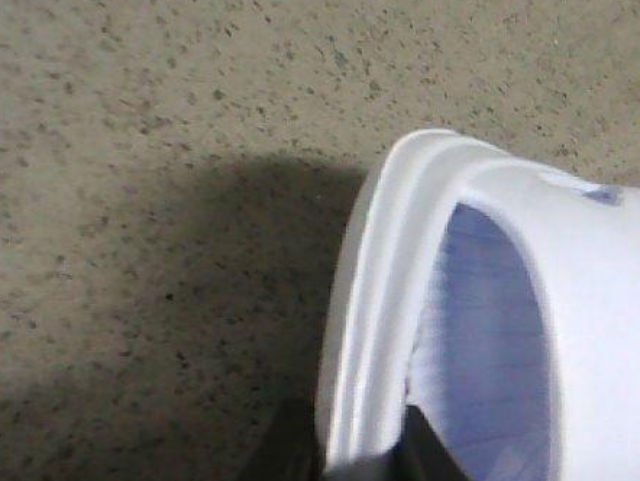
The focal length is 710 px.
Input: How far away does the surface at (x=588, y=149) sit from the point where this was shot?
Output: It's roughly 12.8 in from the lens.
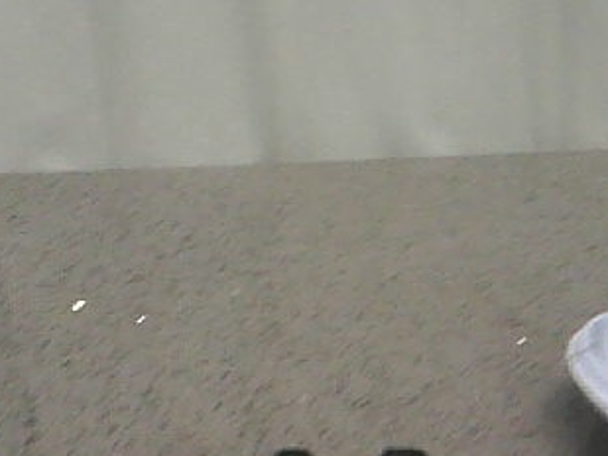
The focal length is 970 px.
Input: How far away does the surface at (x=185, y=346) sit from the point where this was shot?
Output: It's roughly 16.4 in from the lens.
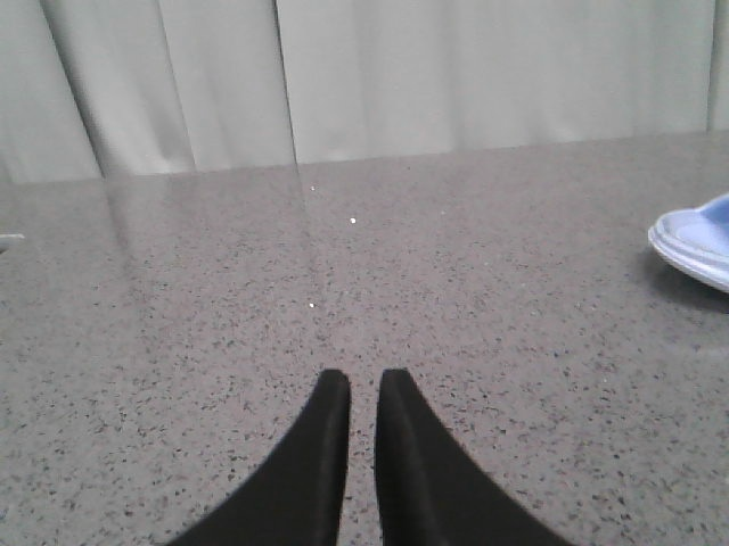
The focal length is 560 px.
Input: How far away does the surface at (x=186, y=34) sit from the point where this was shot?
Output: It's roughly 23.1 in from the lens.
